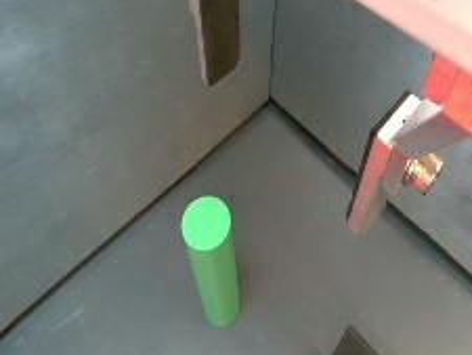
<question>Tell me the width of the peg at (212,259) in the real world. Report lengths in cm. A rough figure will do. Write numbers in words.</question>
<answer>three centimetres</answer>
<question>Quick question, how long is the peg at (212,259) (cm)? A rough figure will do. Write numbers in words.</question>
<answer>ten centimetres</answer>
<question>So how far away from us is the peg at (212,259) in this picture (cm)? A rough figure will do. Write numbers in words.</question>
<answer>twenty-two centimetres</answer>
